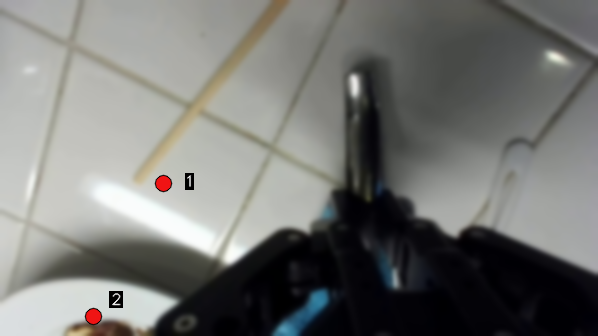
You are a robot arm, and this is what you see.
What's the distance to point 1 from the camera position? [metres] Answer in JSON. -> {"result_m": 0.188}
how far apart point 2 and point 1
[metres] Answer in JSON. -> {"result_m": 0.088}
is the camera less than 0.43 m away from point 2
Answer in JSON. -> {"result": true}
